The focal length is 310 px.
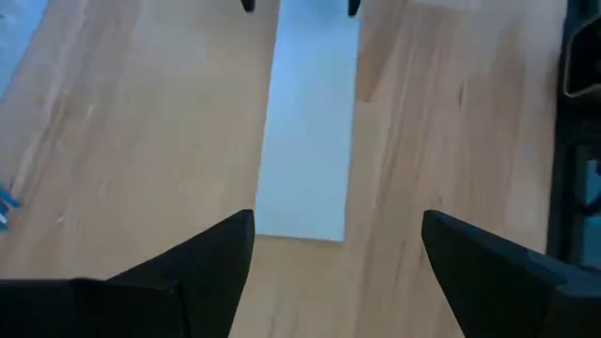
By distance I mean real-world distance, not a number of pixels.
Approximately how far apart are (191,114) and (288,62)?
70mm

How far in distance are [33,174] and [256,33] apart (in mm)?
168

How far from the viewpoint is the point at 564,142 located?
17.7 centimetres

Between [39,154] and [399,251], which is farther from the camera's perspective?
[39,154]

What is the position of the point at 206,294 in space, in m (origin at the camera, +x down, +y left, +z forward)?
(0.028, 0.022, 0.070)

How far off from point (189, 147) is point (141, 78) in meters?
0.059

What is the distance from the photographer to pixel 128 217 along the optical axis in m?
0.182

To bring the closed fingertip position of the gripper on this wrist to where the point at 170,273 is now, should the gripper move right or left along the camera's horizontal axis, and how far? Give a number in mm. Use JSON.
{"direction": "left", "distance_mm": 37}

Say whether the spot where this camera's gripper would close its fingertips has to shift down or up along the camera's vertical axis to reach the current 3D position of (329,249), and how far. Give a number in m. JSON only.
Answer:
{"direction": "down", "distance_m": 0.025}

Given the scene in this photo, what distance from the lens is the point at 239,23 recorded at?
0.201m

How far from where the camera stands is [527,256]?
0.067 m

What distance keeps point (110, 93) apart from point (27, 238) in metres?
0.102

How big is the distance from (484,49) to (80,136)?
0.860ft

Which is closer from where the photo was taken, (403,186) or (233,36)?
(403,186)

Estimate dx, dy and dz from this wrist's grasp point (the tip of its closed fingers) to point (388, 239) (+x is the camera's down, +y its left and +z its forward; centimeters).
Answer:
(2.0, -3.8, 6.3)

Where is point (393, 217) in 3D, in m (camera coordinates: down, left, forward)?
(0.026, -0.052, 0.175)

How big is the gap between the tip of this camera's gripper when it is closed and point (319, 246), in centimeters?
6.9

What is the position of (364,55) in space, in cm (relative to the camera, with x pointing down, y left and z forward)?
(-7.3, -3.9, 19.2)

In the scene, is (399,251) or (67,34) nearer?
(399,251)

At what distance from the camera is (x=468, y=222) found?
17.2 cm

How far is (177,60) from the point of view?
19.8 cm

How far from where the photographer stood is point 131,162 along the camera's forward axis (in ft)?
0.616

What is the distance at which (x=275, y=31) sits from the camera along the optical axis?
19.8 cm

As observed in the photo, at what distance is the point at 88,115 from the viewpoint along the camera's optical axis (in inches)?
7.67

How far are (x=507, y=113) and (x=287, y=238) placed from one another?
15.2cm
